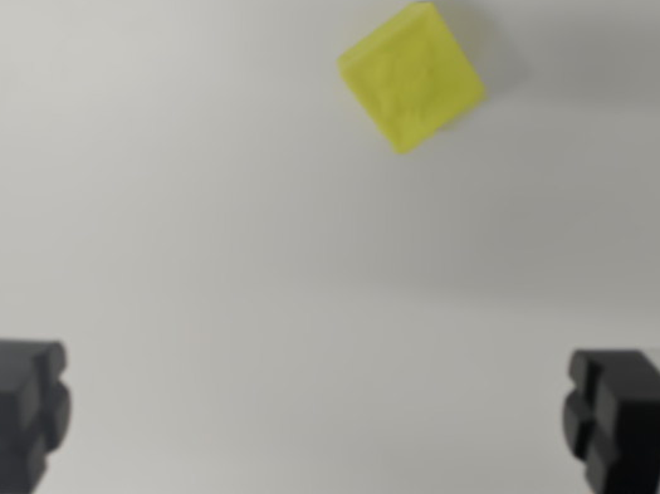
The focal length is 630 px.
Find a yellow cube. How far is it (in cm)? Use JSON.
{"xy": [409, 73], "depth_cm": 31.1}
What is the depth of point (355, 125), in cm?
37.0
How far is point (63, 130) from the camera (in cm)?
36.7
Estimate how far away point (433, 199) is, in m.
0.38
